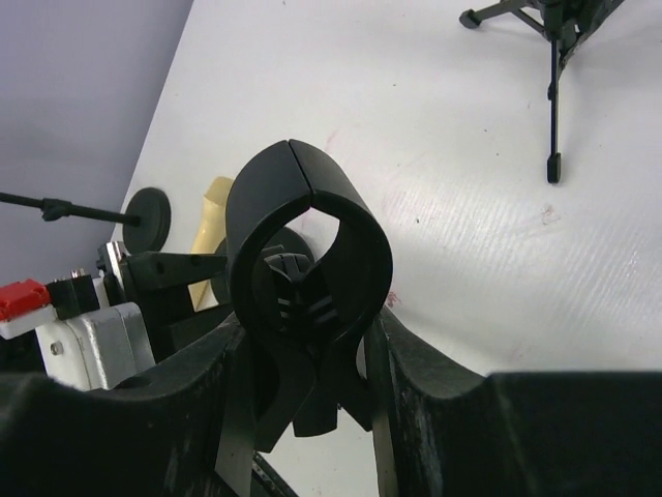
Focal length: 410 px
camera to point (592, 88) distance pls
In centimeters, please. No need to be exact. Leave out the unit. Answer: 31
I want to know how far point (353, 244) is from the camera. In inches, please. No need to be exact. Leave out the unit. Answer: 5
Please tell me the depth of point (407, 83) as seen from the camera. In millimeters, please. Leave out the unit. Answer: 408
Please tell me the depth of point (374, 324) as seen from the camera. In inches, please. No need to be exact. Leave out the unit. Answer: 4
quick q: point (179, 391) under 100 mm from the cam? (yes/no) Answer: yes
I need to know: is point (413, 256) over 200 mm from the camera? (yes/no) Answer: yes
